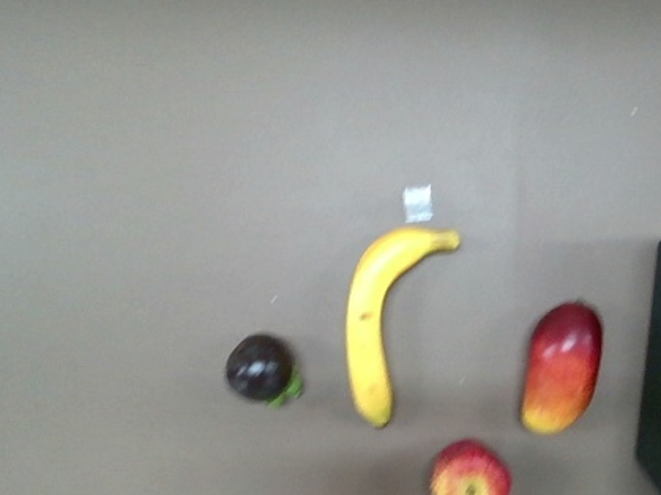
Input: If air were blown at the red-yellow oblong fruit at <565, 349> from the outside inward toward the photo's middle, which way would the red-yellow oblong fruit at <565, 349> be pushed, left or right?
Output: Left.
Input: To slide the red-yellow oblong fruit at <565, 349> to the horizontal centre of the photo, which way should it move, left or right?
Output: Left.
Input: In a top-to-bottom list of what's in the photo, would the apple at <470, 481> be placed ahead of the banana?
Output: No.
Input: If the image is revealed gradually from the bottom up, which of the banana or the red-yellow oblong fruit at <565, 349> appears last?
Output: The banana.
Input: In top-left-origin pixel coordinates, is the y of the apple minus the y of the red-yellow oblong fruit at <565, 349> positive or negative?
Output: Positive.
